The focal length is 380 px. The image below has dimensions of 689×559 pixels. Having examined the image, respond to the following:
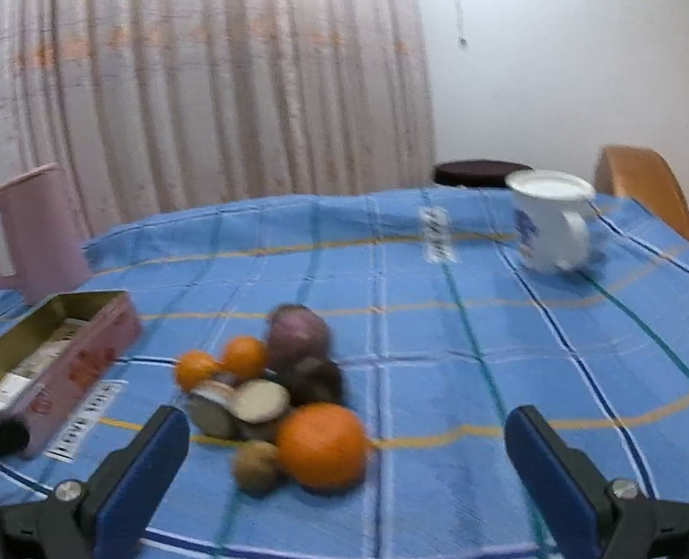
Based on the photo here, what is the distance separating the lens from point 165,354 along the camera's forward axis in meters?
0.316

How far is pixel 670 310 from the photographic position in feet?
0.765

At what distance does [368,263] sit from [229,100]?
4.115 feet

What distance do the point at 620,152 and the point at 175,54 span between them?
1.727 meters

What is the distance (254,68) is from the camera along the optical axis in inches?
54.02

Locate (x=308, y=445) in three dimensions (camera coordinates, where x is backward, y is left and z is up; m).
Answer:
(-0.175, 0.018, -0.082)

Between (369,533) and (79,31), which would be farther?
(79,31)

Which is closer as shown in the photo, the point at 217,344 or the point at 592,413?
the point at 592,413

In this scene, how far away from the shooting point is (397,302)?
14.05 inches

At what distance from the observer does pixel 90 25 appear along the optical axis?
0.851m

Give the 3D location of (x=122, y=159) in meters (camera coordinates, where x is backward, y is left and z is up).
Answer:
(-1.091, 0.748, 0.416)

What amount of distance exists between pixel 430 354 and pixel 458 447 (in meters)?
0.093

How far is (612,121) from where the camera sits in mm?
1793

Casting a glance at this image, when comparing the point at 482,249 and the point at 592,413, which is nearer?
the point at 592,413

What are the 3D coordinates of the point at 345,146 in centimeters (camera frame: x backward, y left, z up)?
(-194.5, -0.5, 71.0)

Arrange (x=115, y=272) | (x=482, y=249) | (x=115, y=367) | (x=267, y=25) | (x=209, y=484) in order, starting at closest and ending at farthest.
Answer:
(x=209, y=484) → (x=115, y=367) → (x=482, y=249) → (x=115, y=272) → (x=267, y=25)

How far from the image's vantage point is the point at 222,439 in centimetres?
21.9

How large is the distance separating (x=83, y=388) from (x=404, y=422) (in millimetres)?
269

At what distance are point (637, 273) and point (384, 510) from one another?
0.326 metres

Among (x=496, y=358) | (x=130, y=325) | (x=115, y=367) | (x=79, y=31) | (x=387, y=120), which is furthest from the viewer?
(x=387, y=120)

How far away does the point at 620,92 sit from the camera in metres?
1.675

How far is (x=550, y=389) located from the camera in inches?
8.62

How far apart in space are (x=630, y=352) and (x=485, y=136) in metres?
2.513
